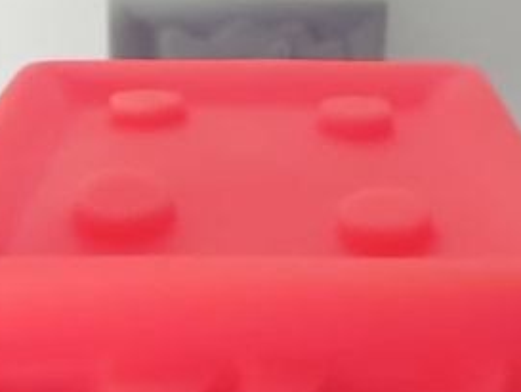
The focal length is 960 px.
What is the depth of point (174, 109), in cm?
9.4
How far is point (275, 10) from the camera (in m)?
0.188
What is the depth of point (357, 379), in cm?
7.0
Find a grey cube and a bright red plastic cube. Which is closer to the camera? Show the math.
Grey cube: at (180, 2), depth ~ 18.9 cm
Bright red plastic cube: at (201, 303), depth ~ 6.8 cm
Depths: 6.8 < 18.9
Closer: bright red plastic cube
